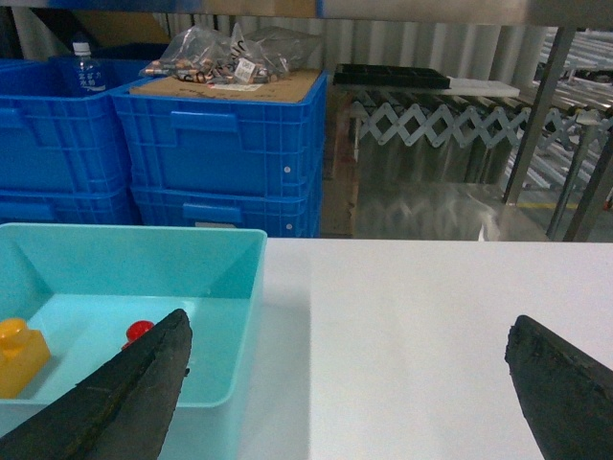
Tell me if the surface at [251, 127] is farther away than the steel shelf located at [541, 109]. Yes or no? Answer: No.
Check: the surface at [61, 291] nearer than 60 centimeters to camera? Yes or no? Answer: Yes.
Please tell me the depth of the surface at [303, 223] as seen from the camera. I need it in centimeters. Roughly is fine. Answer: 71 centimeters.
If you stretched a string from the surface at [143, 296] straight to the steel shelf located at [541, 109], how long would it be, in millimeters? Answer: 1289 millimeters.
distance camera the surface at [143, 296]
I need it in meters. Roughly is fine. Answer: 0.49 meters.
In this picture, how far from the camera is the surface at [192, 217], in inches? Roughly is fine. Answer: 26 inches.
